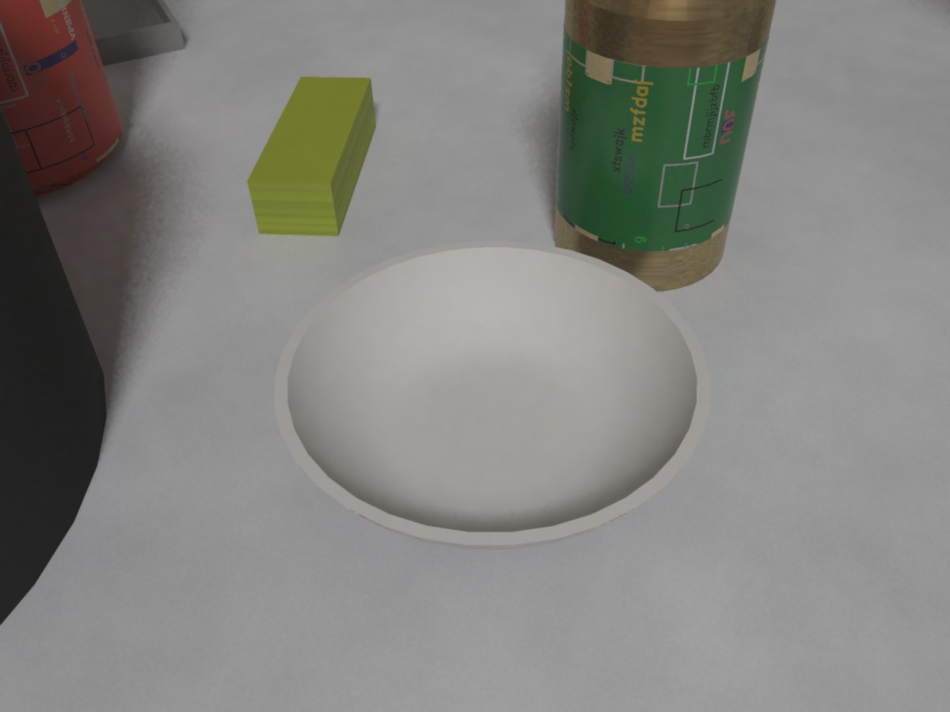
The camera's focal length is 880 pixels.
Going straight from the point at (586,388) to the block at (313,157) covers 123 mm.
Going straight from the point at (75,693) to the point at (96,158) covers 203 mm.
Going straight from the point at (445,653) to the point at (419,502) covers 35 mm.
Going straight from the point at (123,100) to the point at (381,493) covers 247 mm.
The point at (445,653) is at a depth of 177 mm.
